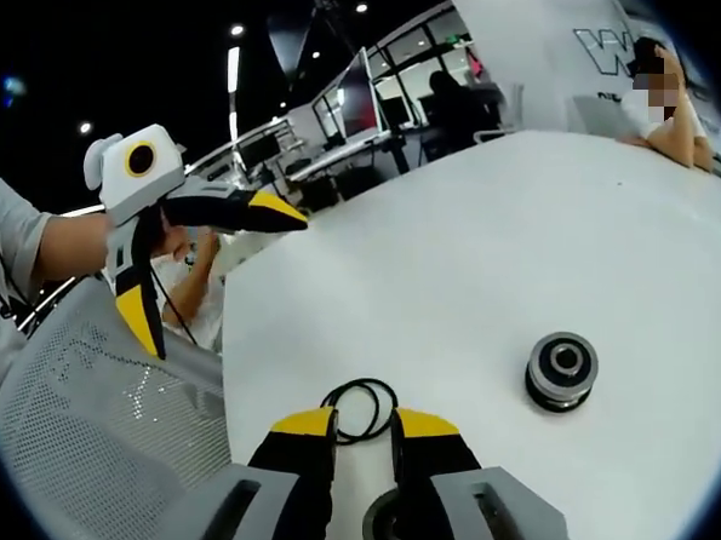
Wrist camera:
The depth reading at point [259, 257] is 0.478 m.
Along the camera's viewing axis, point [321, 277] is 0.303 m out.
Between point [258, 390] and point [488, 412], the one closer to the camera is point [488, 412].
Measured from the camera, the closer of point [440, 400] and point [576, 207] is point [440, 400].
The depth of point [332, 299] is 0.256 m.
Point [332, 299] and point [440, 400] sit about 0.154 m from each other.
